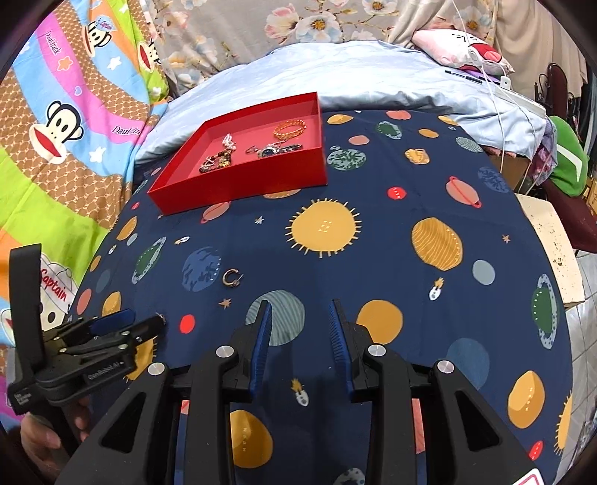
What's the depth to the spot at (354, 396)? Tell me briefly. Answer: From the viewpoint of this photo, the spot at (354, 396) is 6.5 centimetres away.
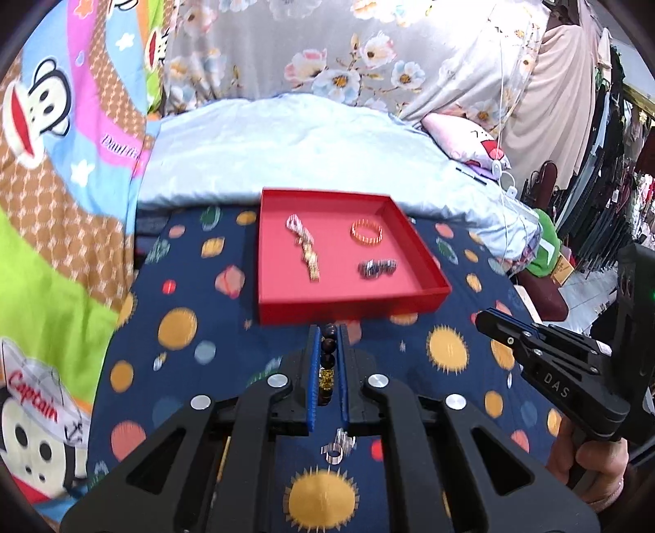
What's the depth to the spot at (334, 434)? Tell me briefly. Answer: From the viewpoint of this photo, the spot at (334, 434) is 20.5 centimetres away.
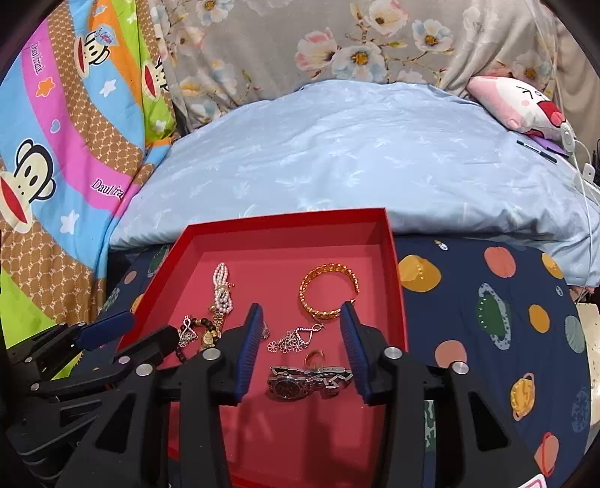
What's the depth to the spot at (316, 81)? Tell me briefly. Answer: From the viewpoint of this photo, the spot at (316, 81) is 77.2 centimetres away.
